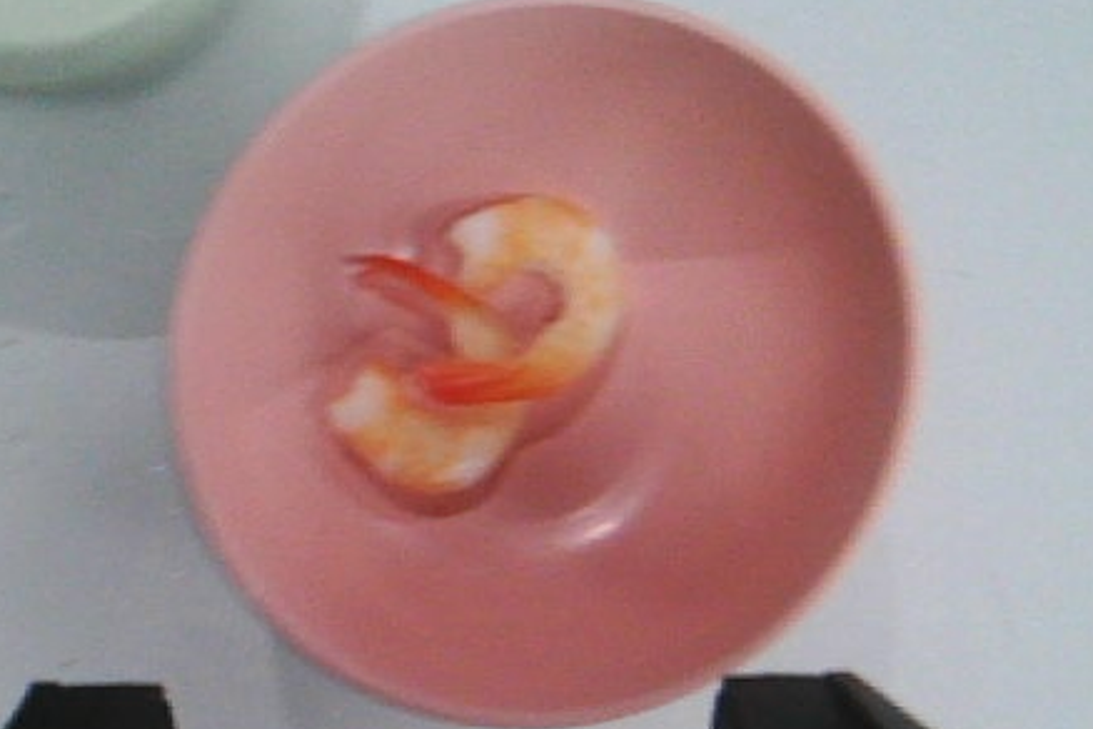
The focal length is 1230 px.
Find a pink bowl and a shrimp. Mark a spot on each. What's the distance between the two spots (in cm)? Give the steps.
Pink bowl: pixel (655, 535), depth ≈ 25.7 cm
Shrimp: pixel (542, 235), depth ≈ 26.8 cm
Gap across the image ≈ 6.8 cm
Depth gap = 26.8 − 25.7 = 1.1 cm
Distance = √(gap across the image² + depth gap²) = √(6.8² + 1.1²) = 6.9 cm
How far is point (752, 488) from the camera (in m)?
0.245
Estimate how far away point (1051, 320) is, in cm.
27.8
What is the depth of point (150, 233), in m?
0.293
